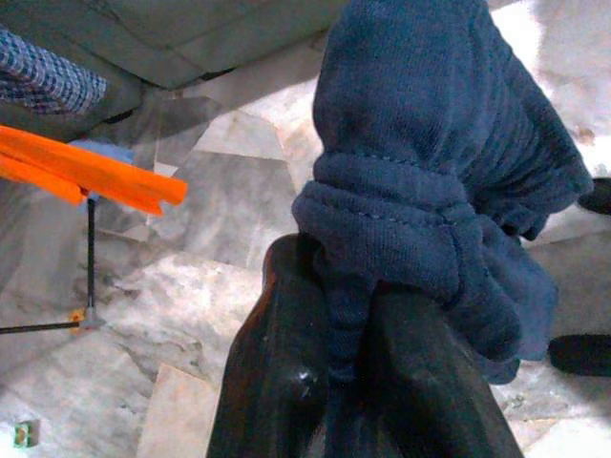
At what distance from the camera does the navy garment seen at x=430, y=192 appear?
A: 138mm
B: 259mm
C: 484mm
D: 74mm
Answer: D
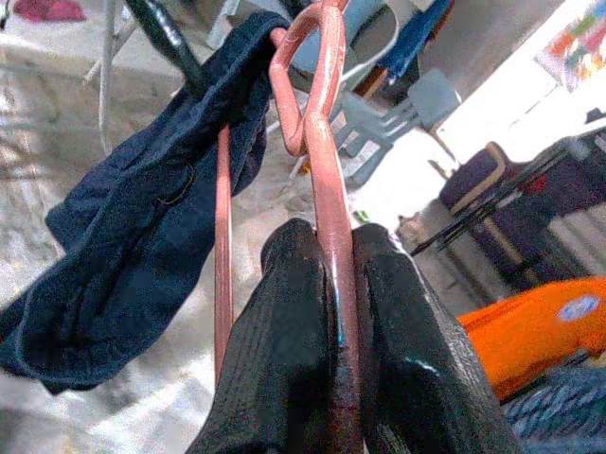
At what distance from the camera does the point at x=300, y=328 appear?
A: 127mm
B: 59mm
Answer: B
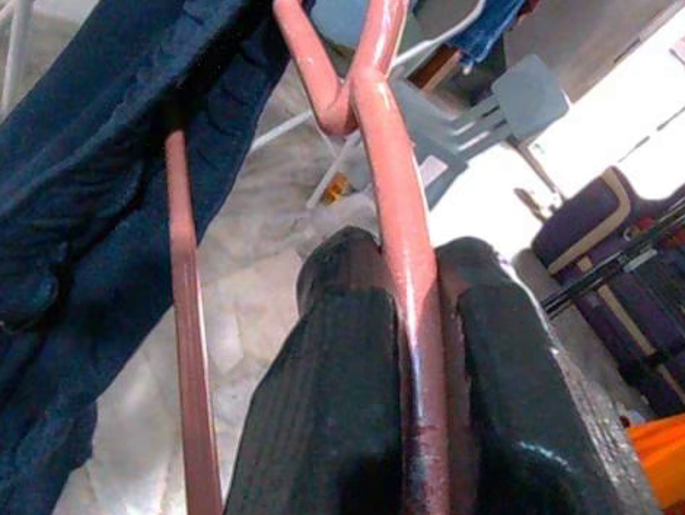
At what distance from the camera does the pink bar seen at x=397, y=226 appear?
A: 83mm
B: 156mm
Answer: A
